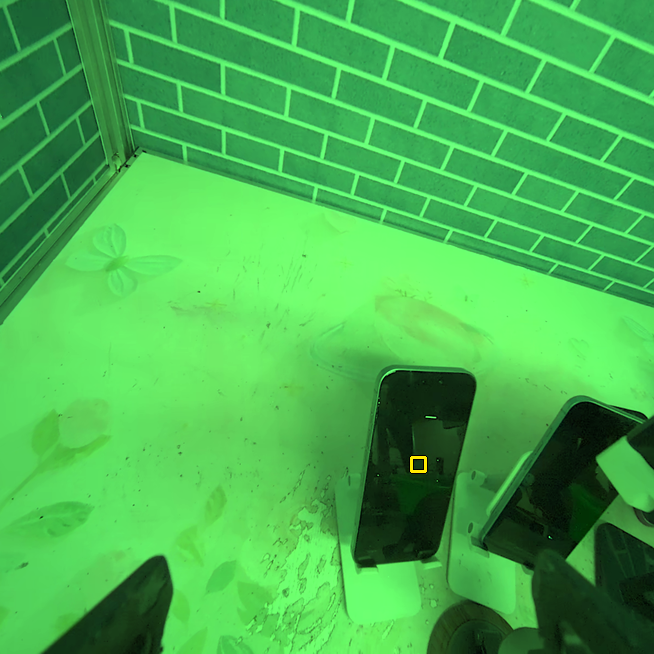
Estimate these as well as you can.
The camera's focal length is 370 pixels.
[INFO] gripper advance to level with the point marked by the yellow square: 13.6cm
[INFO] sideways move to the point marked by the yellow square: 5.1cm to the right
